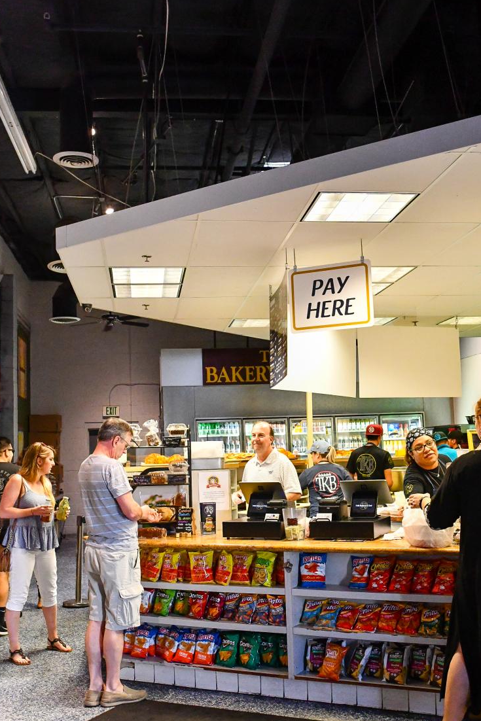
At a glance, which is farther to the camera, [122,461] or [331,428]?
[331,428]

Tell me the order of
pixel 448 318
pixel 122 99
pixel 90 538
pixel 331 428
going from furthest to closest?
pixel 331 428, pixel 448 318, pixel 122 99, pixel 90 538

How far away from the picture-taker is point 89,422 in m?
14.8

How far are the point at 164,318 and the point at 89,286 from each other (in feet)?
5.63

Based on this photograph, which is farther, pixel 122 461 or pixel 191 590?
pixel 122 461

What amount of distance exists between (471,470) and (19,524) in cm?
344

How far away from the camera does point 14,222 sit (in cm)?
1170

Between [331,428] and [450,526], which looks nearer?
[450,526]

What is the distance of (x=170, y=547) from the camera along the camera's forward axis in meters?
4.73

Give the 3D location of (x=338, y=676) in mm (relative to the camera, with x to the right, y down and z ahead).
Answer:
(577, 1858, 4148)

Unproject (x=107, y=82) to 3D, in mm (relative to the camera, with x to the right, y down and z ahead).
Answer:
(-1405, -2943, 7496)

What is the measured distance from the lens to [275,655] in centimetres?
442

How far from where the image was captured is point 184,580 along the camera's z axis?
15.6ft

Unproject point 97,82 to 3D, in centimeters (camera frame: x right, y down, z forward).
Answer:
(-151, -293, 748)

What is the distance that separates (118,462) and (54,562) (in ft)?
5.80

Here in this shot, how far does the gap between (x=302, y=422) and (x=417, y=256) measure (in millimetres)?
7278

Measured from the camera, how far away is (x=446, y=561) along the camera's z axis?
4.14 m

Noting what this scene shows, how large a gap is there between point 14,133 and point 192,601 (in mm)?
4367

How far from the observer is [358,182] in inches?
178

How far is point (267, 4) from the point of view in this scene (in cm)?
654

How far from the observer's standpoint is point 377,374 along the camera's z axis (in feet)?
28.9

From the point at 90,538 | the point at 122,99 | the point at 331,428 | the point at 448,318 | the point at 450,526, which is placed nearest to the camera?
the point at 450,526

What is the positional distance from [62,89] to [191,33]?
1.46 metres
